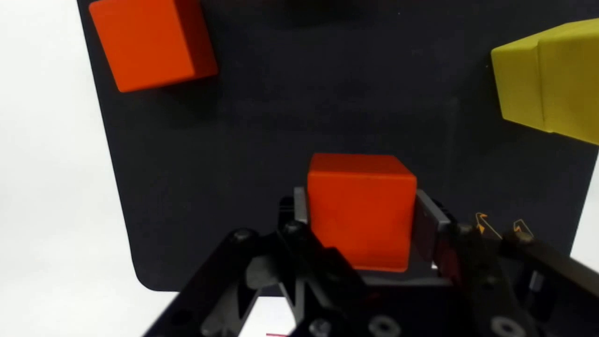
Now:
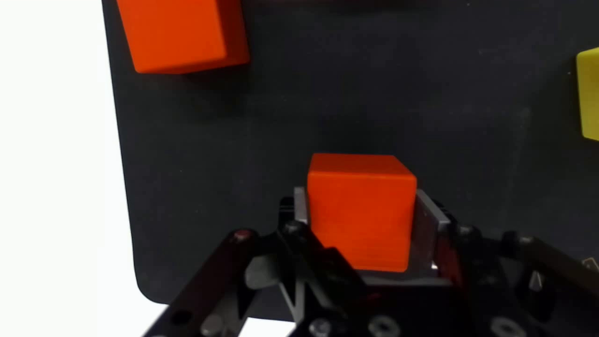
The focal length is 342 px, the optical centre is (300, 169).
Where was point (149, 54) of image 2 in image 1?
[128, 75]
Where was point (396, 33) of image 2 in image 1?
[340, 41]
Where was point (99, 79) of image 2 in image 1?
[87, 97]
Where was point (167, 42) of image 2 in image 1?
[144, 67]
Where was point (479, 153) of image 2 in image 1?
[420, 138]
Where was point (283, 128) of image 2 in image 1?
[252, 129]
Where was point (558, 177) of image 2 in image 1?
[487, 153]
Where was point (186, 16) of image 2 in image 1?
[159, 44]
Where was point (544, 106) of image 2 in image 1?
[469, 95]
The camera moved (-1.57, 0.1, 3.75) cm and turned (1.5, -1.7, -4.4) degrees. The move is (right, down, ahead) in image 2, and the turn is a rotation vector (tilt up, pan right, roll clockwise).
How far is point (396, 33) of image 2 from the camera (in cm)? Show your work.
Match in image 1: (340, 41)
Lens distortion: small
With the camera's turn undone = (340, 41) rotated by (-1.5, 1.7, 4.4) degrees = (359, 54)
Shift in x = 359 - 396 = -37 px
Pixels from centre = 359 - 300 = 59 px
Depth = (focal length * move right - pixels from centre * move ahead) / shift = (342 * (-1.57) - 59 * 3.75) / (-37) = (-536.94 - 221.25) / (-37) = -758.19 / (-37) = 20.5 cm
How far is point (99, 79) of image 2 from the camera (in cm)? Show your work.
Match in image 1: (87, 97)
Lens distortion: small
With the camera's turn undone = (87, 97) rotated by (-1.5, 1.7, 4.4) degrees = (108, 92)
Shift in y = 92 - 79 = 13 px
Pixels from centre = 92 - 169 = -77 px
Depth = (focal length * move down - pixels from centre * move ahead) / shift = (342 * 0.1 - (-77) * 3.75) / 13 = (34.2 - (-288.75)) / 13 = 322.95 / 13 = 24.8 cm
